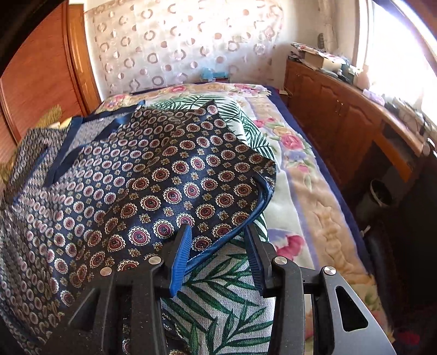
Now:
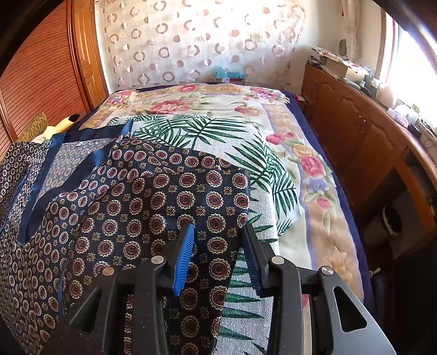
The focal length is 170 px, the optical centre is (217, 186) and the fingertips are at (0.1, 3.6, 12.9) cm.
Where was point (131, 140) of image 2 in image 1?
[145, 110]
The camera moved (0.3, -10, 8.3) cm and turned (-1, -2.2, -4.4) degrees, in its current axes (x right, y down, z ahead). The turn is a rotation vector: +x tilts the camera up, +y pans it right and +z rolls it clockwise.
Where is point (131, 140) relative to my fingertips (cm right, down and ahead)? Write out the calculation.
Same point in image 1: (145, 110)
Lens distortion: too large to triangulate
Depth by eye ≈ 18.9 cm
Right of the camera ≈ -10.9 cm
Down from the camera ≈ -5.9 cm
Offset = (right, down, depth) - fingertips = (-10.9, -5.9, 18.9) - (0.1, 3.6, 12.9) = (-11.0, -9.5, 6.0) cm
Would the fingertips close on that exact spot? no
